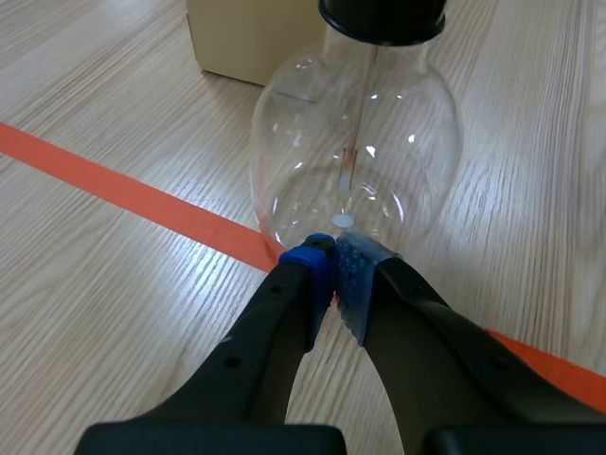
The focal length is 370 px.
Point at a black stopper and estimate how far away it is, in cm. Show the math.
Location: (385, 23)
Edge pixels: (328, 22), (444, 22)
Size in pixels = 444 − 328 = 116 px
True size ≈ 3.6 cm
Distance = focal length × true size / size in pixels = 370 × 3.6 / 116 = 11.5 cm
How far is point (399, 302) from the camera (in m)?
0.088
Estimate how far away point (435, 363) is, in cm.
7.6
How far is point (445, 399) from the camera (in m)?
0.073
